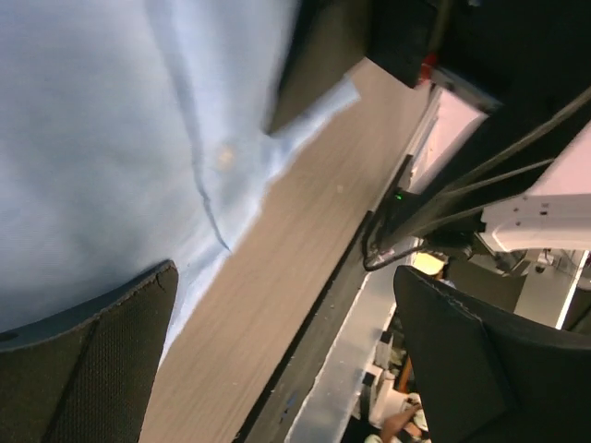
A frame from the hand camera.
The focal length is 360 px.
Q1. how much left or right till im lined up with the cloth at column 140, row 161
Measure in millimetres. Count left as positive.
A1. +49

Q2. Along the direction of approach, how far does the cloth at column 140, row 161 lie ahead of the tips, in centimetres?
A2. 1.3

